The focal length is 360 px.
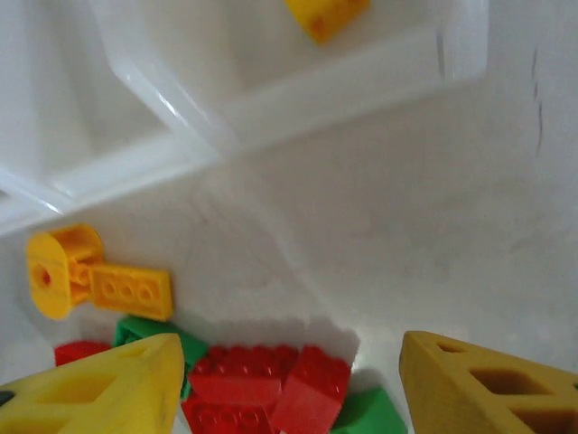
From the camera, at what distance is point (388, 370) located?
20.5 cm

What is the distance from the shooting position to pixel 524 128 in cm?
16.0

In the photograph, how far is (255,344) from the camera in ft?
0.764

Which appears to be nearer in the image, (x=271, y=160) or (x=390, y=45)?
(x=390, y=45)

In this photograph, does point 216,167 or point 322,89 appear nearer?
point 322,89

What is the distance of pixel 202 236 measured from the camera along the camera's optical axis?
231 mm

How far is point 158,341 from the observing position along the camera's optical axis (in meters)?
0.084

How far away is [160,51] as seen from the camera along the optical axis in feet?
0.432

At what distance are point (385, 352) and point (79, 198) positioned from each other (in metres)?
0.203

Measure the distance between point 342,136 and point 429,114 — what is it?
44mm

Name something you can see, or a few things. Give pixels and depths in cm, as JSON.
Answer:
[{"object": "yellow brick", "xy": [324, 14], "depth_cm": 15.3}]

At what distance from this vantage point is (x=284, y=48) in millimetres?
186

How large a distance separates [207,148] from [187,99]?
0.031m

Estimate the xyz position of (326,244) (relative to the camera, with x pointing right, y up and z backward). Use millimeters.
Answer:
(24, -15, -203)

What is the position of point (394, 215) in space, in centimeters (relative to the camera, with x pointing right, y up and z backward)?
(5.8, 0.1, -18.7)

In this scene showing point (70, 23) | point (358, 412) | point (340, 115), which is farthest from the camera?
point (70, 23)

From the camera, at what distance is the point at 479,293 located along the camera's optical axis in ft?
0.591

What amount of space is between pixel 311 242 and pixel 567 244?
0.406ft
